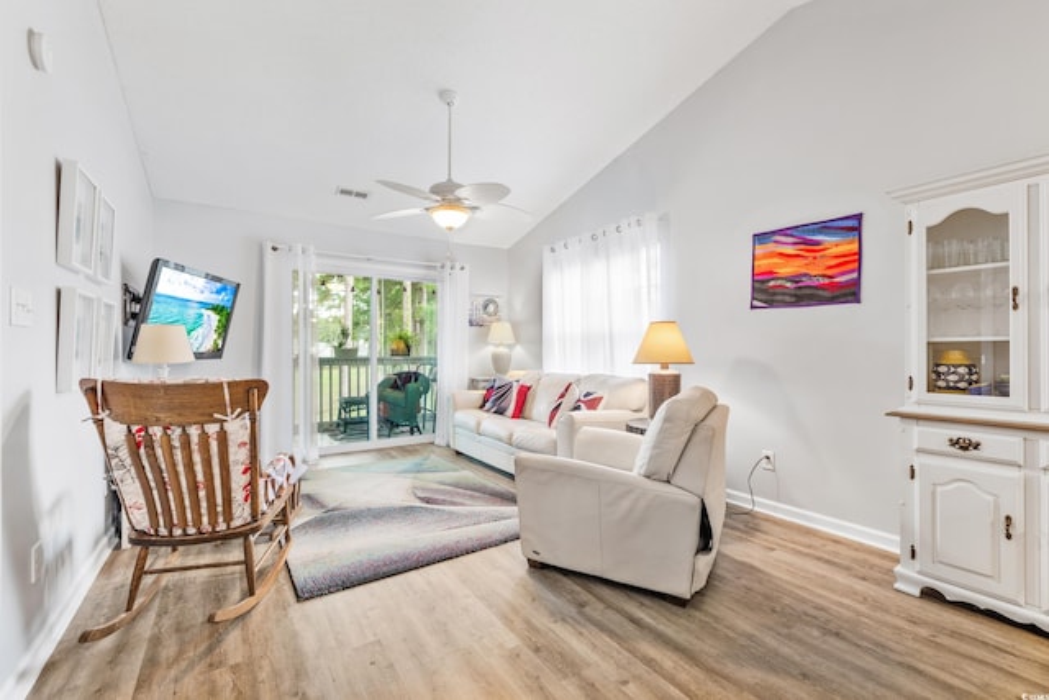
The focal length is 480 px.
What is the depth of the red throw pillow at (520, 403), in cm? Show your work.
Edges: (524, 383), (513, 419)
Real span ≈ 36.1 cm
Span in the image = sqrt((524 - 513)^2 + (419 - 383)^2) = 38 px
Depth = focal length * real span / span in the image = 480 * 36.1 / 38 = 456.0 cm
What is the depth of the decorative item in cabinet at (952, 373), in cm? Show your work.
Edges: (930, 373), (980, 373)
Real span ≈ 23.0 cm
Span in the image = 980 - 930 = 50 px
Depth = focal length * real span / span in the image = 480 * 23.0 / 50 = 220.8 cm
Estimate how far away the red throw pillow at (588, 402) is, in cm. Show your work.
Edges: (575, 401), (603, 401)
Real span ≈ 21.9 cm
Span in the image = 603 - 575 = 28 px
Depth = focal length * real span / span in the image = 480 * 21.9 / 28 = 375.4 cm
